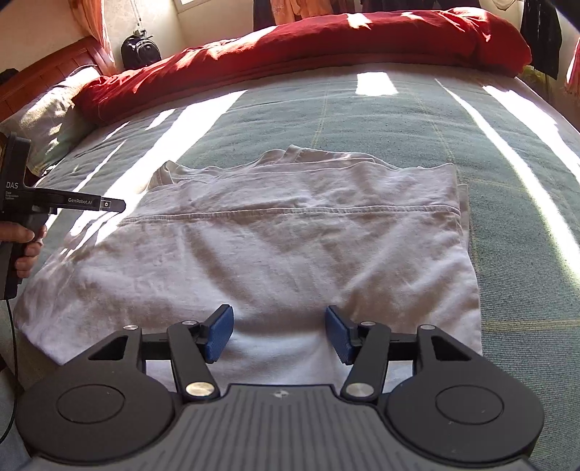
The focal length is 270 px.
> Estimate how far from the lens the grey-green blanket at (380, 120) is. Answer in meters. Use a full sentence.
From the lens, the grey-green blanket at (380, 120) is about 0.299 m away.
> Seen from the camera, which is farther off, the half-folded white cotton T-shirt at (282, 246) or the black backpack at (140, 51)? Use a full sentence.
Measured from the camera, the farther of the half-folded white cotton T-shirt at (282, 246) and the black backpack at (140, 51) is the black backpack.
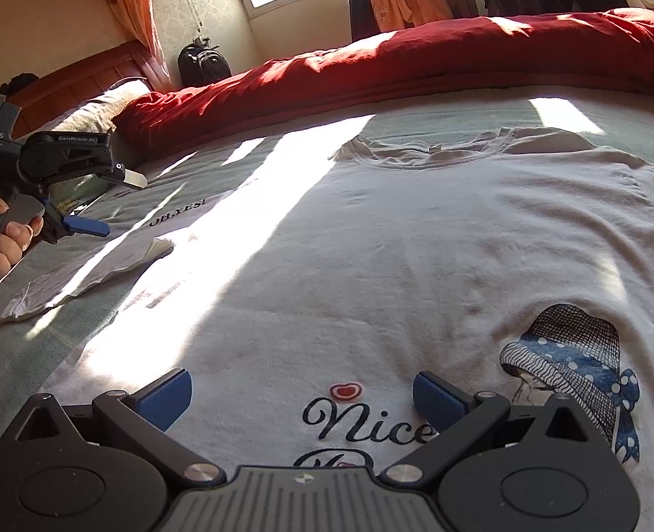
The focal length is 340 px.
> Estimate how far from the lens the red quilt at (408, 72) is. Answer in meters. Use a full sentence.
From the lens, the red quilt at (408, 72) is about 0.596 m away.
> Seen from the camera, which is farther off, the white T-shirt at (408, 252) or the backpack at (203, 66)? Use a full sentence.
Measured from the camera, the farther of the white T-shirt at (408, 252) and the backpack at (203, 66) is the backpack.
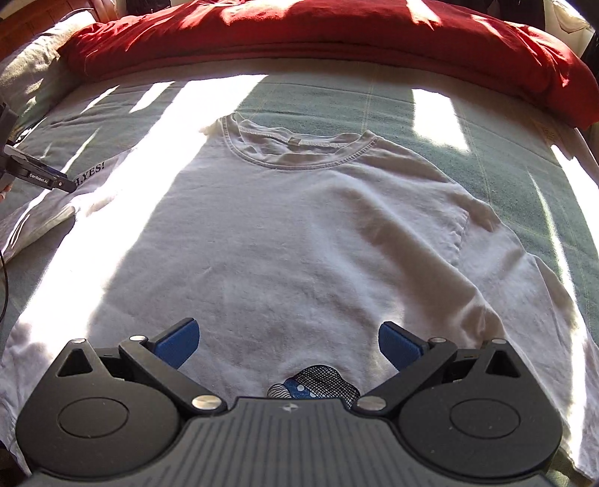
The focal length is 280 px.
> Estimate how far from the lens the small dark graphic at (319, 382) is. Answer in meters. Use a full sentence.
From the lens, the small dark graphic at (319, 382) is about 0.175 m away.
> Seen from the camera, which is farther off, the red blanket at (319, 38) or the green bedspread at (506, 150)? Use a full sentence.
Measured from the camera, the farther of the red blanket at (319, 38) and the green bedspread at (506, 150) is the red blanket.
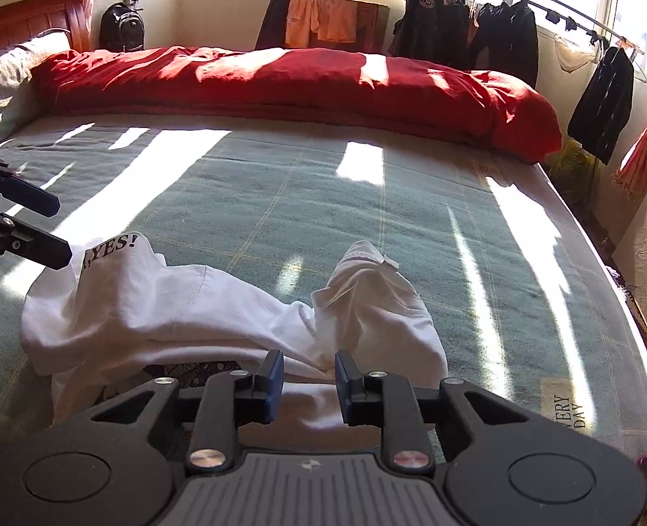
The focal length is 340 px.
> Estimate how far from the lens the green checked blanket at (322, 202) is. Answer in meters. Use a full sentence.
From the lens, the green checked blanket at (322, 202) is about 0.516 m away.
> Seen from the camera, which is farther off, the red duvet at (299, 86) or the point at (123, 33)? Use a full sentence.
Measured from the camera, the farther of the red duvet at (299, 86) and the point at (123, 33) is the point at (123, 33).
